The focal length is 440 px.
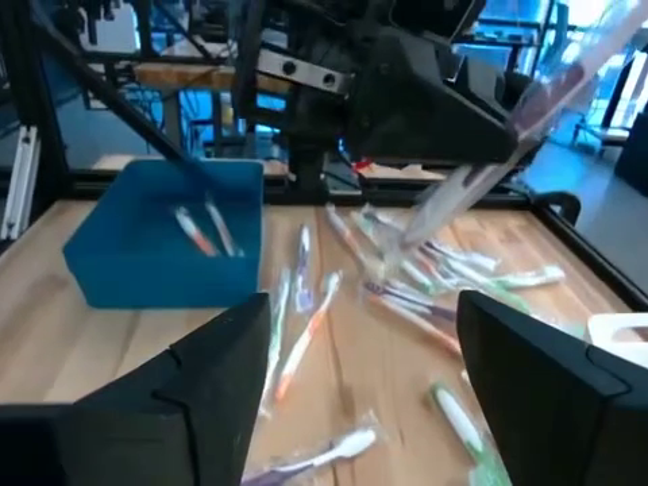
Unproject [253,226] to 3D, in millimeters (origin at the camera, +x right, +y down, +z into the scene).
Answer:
(-96, -23, 597)

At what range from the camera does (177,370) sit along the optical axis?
6.7 cm

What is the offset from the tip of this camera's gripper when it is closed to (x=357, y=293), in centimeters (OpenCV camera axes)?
(2.4, 3.8, 37.6)

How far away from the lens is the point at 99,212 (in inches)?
19.25

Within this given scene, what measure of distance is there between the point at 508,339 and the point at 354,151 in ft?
0.45

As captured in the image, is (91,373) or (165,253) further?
(165,253)

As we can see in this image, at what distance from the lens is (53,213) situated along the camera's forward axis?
0.60 meters

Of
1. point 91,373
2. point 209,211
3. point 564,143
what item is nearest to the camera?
point 91,373

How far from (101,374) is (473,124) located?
35.0 cm

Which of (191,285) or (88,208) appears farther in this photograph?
(88,208)

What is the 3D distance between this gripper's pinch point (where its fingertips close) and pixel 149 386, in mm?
60

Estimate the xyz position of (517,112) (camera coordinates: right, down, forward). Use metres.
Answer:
(0.074, -0.049, 0.164)

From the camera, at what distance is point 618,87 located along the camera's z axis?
3605 millimetres

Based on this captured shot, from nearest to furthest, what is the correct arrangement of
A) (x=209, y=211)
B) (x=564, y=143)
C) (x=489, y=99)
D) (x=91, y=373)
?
1. (x=489, y=99)
2. (x=91, y=373)
3. (x=209, y=211)
4. (x=564, y=143)

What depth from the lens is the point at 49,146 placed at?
602 millimetres

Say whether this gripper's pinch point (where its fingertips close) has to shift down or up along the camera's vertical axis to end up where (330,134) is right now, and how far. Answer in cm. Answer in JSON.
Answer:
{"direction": "up", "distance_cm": 7.0}

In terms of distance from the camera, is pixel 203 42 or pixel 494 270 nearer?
pixel 494 270

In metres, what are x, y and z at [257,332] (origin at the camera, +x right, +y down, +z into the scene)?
(-0.014, 0.018, 0.091)

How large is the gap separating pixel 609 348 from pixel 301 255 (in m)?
0.33

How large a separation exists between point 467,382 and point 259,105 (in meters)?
0.30

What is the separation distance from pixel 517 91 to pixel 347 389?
261mm

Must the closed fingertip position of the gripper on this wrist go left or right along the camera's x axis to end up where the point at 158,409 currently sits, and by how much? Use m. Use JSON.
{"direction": "left", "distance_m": 0.033}

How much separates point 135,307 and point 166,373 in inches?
16.20

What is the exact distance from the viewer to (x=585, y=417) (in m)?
0.06

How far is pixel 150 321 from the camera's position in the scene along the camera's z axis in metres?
0.43

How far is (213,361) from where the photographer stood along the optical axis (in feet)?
0.23

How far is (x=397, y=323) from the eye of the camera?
446mm
